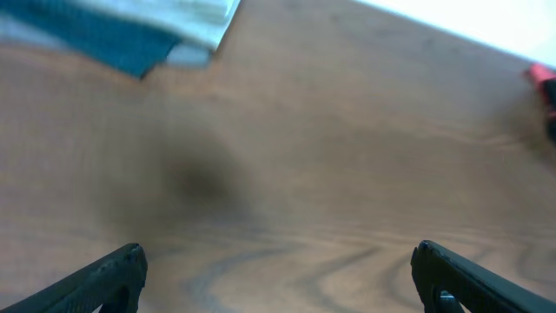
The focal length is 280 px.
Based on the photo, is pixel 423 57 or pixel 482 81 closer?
pixel 423 57

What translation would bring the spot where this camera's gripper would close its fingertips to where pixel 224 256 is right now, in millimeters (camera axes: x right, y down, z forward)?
(-52, 60, 172)

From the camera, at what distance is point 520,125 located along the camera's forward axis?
598 mm

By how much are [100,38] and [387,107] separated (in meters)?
0.409

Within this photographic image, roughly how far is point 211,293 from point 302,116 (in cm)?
24.3

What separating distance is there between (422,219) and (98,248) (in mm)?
372

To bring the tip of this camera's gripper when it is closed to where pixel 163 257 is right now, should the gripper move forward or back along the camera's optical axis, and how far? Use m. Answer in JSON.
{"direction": "forward", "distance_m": 0.153}

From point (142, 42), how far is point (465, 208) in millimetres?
489

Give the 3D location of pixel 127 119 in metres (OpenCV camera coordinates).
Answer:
(-0.162, -0.040, 0.297)

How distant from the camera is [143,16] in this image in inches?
12.21

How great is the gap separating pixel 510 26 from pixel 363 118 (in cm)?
57.8

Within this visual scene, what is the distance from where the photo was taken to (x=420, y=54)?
58.8cm

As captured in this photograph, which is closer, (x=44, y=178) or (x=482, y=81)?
(x=44, y=178)

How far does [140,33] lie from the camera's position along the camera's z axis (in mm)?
317

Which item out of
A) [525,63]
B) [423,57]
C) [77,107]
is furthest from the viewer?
[525,63]

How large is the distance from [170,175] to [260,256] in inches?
4.77

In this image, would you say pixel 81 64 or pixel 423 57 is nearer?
pixel 81 64

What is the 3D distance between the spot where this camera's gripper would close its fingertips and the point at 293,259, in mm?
207

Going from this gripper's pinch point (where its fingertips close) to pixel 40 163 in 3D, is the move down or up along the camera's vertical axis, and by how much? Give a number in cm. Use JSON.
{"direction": "up", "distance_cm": 2.8}

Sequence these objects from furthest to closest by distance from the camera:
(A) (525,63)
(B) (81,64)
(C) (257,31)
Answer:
1. (A) (525,63)
2. (C) (257,31)
3. (B) (81,64)

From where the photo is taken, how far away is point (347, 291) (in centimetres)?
29.2

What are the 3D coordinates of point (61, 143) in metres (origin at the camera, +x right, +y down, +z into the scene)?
(-0.206, -0.013, 0.263)

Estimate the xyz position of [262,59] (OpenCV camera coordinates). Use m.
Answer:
(-0.025, -0.143, 0.413)

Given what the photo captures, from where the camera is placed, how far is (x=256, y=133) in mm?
347

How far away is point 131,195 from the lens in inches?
10.37

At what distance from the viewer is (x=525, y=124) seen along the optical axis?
608 millimetres

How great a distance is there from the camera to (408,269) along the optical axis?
332mm
